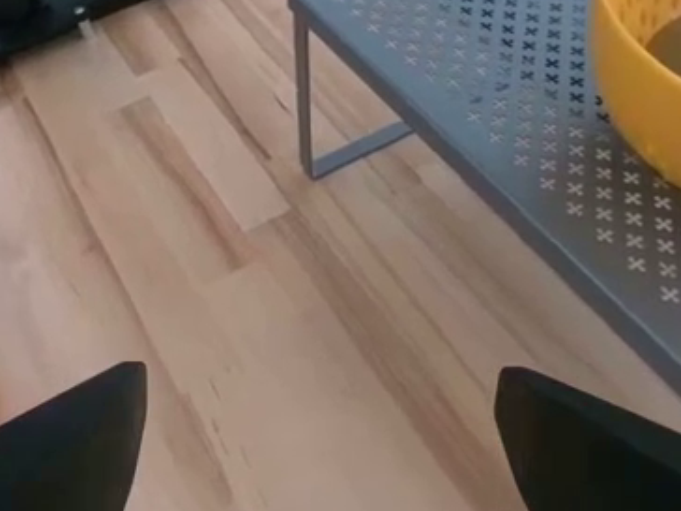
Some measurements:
the spot at pixel (478,173) camera range ... 27.3 cm.
more remote of the spot at pixel (491,386) and the spot at pixel (362,83) ... The spot at pixel (362,83).
line length the spot at pixel (491,386) to the spot at pixel (584,459) ... 30.1 cm.
the spot at pixel (75,55) camera distance ... 55.6 cm.
the spot at pixel (584,459) range from camera ... 8.8 cm.
